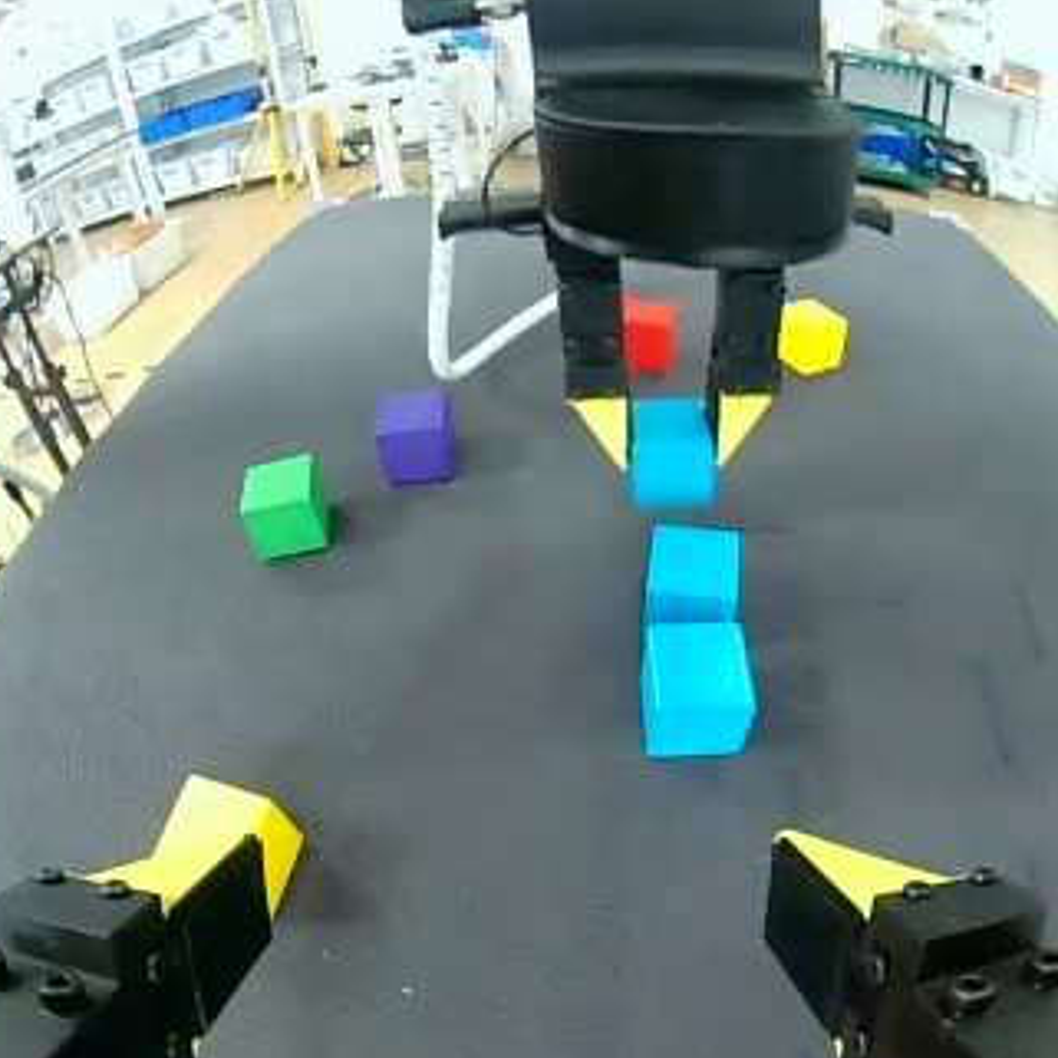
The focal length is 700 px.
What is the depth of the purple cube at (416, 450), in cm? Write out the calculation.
True size ≈ 4.0 cm
Edge pixels: (410, 395), (420, 483)
Apparent size = √((420 - 410)² + (483 - 395)²) = 89 px
Distance = focal length × true size / apparent size = 700 × 4.0 / 89 = 31.5 cm
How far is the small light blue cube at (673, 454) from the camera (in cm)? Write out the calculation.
True size ≈ 3.0 cm
Edge pixels: (631, 454), (713, 454)
Apparent size = 713 - 631 = 82 px
Distance = focal length × true size / apparent size = 700 × 3.0 / 82 = 25.6 cm
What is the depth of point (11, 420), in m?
1.978
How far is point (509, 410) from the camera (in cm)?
34.1
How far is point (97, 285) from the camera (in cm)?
231.7
